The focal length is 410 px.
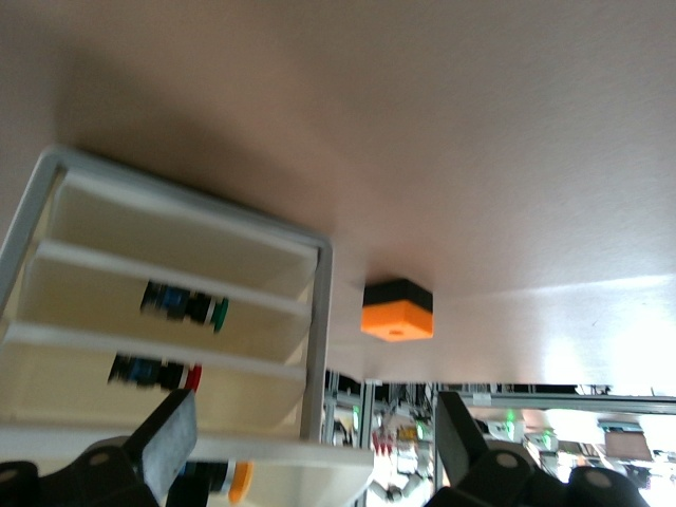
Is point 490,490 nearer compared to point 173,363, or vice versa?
point 490,490

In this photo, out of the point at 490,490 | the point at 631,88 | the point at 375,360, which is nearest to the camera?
the point at 490,490

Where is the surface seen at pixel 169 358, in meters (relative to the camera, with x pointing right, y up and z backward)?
(-0.148, -0.087, -0.350)

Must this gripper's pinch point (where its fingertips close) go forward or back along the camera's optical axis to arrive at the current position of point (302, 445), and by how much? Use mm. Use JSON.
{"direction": "forward", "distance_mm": 141}

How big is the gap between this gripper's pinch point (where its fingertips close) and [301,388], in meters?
0.27

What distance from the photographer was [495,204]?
0.37 metres

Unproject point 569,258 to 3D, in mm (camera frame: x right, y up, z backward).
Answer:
(256, 0, -456)

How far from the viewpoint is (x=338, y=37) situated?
0.769 ft

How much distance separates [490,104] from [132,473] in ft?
0.89

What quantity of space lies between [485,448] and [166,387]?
0.34 m

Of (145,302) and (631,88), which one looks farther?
(145,302)

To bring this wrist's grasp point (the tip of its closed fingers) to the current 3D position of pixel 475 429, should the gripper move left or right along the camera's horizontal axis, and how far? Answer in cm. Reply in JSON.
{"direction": "right", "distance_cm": 5.1}

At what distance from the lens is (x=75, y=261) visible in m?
0.34

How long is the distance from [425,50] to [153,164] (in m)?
0.26

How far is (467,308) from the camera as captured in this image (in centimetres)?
64.7

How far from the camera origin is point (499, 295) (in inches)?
22.84

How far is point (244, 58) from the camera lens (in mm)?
254

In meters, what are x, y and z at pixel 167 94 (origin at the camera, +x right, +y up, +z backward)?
(-0.123, 0.115, -0.287)

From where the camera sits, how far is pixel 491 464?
104 mm

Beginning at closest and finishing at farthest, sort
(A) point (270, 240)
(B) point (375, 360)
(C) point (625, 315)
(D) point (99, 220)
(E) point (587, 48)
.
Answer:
(E) point (587, 48) → (D) point (99, 220) → (A) point (270, 240) → (C) point (625, 315) → (B) point (375, 360)

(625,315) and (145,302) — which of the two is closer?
(145,302)

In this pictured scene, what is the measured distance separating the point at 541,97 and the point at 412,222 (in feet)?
0.60

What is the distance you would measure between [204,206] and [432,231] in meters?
0.23

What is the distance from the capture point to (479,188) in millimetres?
354

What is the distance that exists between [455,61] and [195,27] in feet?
0.51

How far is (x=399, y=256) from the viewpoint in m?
0.49

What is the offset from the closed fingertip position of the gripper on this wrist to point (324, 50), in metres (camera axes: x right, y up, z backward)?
(0.000, 0.186, -0.078)
